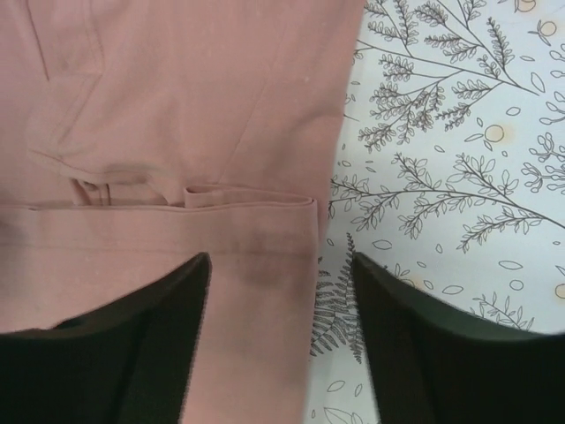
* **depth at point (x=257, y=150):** 0.210 meters
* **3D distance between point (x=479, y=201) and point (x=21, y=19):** 0.323 meters
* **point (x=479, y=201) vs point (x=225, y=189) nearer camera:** point (x=479, y=201)
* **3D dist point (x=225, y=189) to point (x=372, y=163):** 0.090 meters
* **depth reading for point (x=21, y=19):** 0.242 meters
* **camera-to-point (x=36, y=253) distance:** 0.257 meters
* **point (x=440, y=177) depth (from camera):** 0.187 meters
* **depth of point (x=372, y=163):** 0.195 meters
